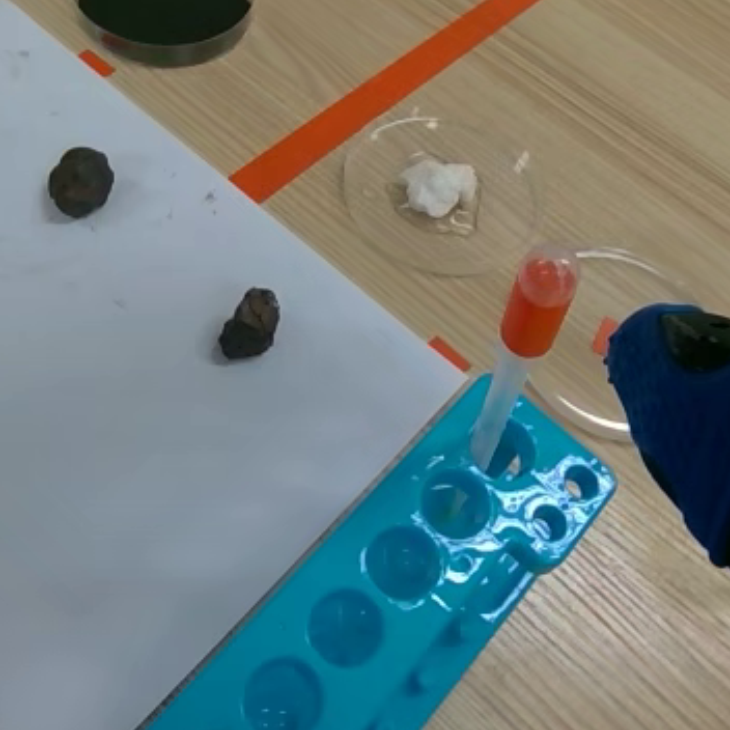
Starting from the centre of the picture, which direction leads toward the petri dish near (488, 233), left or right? right
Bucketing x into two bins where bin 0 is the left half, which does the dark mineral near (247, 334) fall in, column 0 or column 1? column 0
